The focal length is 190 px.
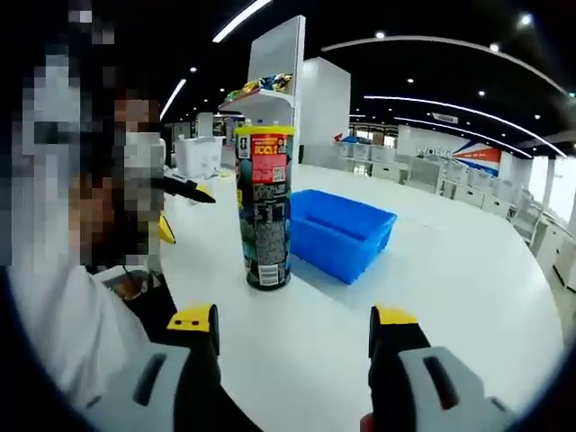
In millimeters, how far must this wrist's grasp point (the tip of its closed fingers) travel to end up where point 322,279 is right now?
159

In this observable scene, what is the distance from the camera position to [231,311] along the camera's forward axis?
0.21 m

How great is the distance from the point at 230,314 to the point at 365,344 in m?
0.17

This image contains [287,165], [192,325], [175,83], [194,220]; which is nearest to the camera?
[192,325]

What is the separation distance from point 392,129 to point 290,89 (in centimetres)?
539.0

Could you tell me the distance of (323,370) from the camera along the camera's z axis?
0.14 m

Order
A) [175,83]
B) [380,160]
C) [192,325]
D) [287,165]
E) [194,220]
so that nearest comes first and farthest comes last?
[192,325] → [287,165] → [194,220] → [380,160] → [175,83]

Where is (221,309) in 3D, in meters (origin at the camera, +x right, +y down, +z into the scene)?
(-0.097, 0.118, 0.210)

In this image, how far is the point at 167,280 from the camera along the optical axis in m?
0.24

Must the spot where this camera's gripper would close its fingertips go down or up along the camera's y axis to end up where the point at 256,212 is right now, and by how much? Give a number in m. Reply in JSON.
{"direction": "up", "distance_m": 0.060}

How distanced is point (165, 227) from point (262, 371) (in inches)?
8.84

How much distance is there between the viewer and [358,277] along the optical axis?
11.03 inches

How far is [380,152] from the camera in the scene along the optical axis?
7.734 ft

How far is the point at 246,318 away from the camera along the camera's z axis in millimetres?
202

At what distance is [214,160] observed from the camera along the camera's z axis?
1081mm

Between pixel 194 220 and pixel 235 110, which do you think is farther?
pixel 235 110

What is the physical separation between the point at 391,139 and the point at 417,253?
6244 millimetres

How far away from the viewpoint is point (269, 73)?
1.25 m

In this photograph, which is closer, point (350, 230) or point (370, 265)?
point (370, 265)

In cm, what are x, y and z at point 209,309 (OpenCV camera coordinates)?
(-5.1, 5.3, 9.2)

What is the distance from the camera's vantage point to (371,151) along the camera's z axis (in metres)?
2.43

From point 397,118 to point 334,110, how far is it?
130.48 inches

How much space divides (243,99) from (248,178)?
125.9 cm

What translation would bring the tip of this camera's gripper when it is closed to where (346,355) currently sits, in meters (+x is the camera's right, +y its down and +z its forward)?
(0.040, 0.091, 0.029)

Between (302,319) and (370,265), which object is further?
(370,265)

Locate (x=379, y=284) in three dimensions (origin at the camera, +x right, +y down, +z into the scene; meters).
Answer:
(0.127, 0.106, 0.264)

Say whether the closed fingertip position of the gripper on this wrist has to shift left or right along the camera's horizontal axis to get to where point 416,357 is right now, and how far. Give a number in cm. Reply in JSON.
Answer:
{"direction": "right", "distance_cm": 3.6}
